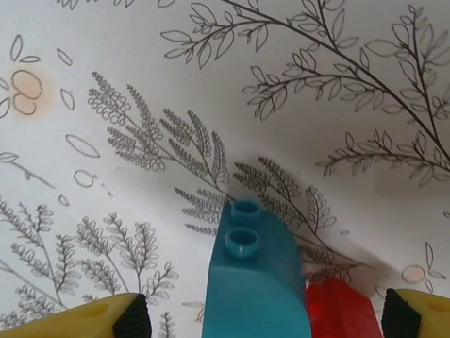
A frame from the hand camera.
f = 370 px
pointing at the blue brick at (255,309): required horizontal and vertical move
Answer:
0.003 m to the left and 0.004 m down
